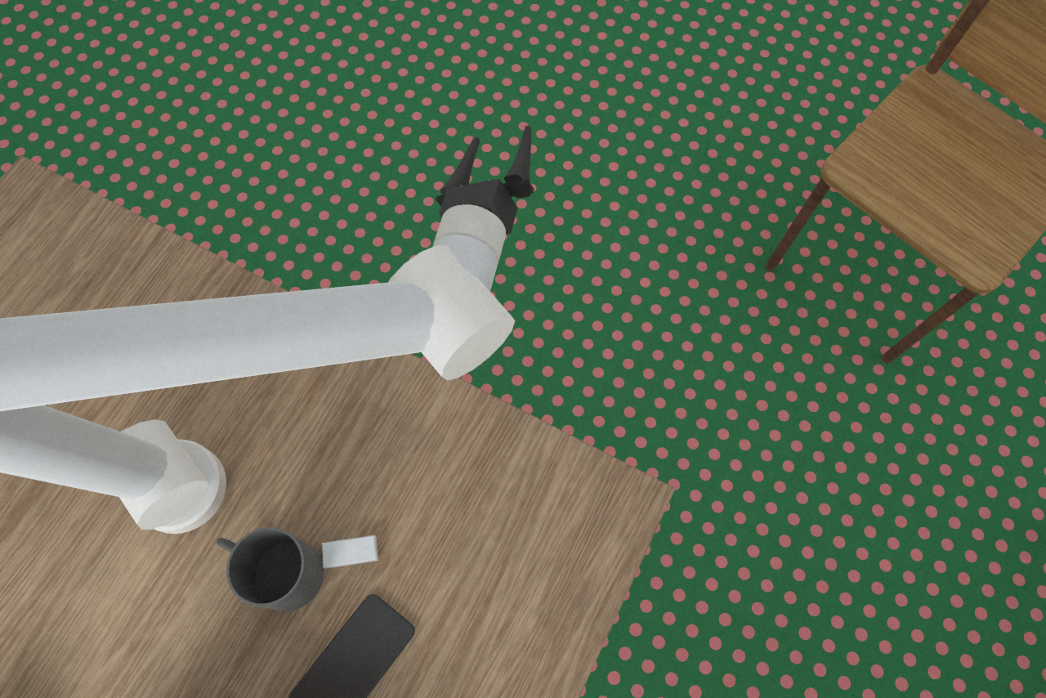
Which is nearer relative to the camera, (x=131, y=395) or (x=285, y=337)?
(x=285, y=337)

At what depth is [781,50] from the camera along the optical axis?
243.6 cm

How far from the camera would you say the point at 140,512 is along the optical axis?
3.020 feet

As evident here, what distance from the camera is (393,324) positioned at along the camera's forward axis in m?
0.721

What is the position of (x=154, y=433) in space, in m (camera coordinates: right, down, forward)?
(-0.439, 0.101, 0.960)

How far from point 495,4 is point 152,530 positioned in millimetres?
1984

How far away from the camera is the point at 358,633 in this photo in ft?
3.242

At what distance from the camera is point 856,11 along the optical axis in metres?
2.494

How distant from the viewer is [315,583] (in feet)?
3.236

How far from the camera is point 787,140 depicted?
2.320m

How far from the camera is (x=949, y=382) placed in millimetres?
2063

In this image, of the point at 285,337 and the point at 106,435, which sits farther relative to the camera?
the point at 106,435

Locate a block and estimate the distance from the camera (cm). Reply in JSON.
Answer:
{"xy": [349, 552], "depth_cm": 101.6}

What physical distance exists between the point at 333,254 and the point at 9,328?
5.272 ft

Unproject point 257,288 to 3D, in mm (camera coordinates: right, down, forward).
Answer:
(-383, -88, 1162)

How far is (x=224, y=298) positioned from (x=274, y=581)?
47.8 centimetres

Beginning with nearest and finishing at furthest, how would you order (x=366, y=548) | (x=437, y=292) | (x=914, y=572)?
(x=437, y=292) < (x=366, y=548) < (x=914, y=572)

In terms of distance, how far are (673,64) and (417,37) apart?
0.775m
